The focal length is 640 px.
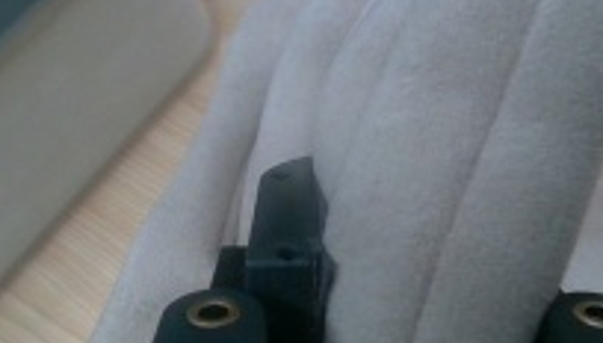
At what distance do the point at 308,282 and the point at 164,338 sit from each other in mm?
20

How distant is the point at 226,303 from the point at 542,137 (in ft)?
0.138

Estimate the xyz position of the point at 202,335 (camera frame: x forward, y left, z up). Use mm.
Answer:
(71, 11, -18)

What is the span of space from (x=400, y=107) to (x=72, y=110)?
18.1 centimetres

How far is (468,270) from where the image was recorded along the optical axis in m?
0.077

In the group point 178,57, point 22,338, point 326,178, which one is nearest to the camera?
point 326,178

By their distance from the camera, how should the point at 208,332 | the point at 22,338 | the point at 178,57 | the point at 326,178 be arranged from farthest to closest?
the point at 178,57, the point at 22,338, the point at 326,178, the point at 208,332

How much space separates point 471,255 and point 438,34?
1.08 inches

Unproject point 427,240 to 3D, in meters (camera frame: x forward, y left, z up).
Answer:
(0.079, -0.015, -0.009)

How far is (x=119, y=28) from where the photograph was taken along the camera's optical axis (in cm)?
23.7

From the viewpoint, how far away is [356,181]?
0.086 m

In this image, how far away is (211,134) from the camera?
176 mm

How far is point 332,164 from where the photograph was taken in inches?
4.05

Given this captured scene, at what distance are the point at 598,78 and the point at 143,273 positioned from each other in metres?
0.120

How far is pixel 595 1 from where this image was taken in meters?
0.072

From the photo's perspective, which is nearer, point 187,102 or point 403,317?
point 403,317

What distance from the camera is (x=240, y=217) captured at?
159 mm

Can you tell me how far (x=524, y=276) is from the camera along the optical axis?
7.6 cm

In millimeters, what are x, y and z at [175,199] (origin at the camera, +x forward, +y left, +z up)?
(168, 33, -7)

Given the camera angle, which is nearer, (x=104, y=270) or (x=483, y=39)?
(x=483, y=39)

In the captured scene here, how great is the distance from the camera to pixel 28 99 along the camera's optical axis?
0.719ft

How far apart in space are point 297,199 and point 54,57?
0.511 ft
